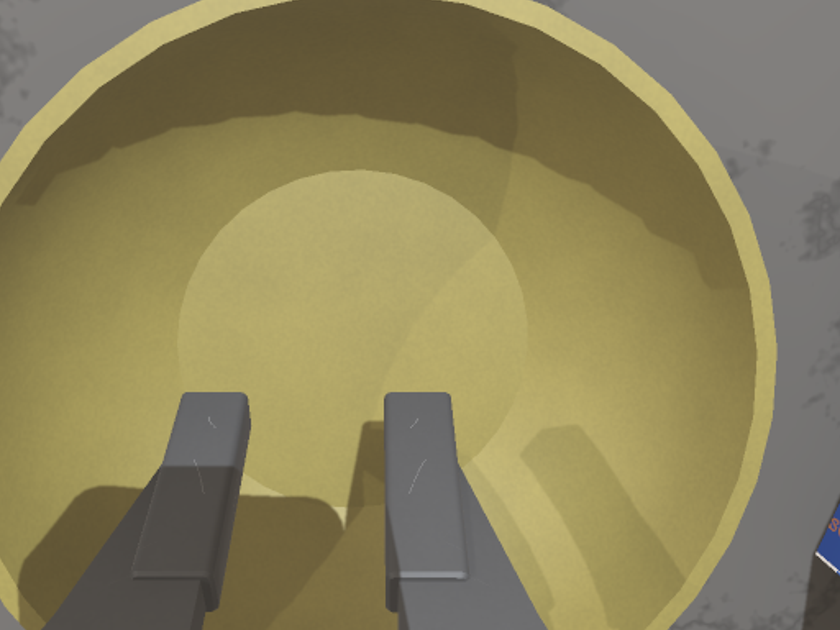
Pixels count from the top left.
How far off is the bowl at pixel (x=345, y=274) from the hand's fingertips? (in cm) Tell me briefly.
The distance separating the bowl at pixel (x=345, y=274) from the fingertips is 2.6 centimeters.
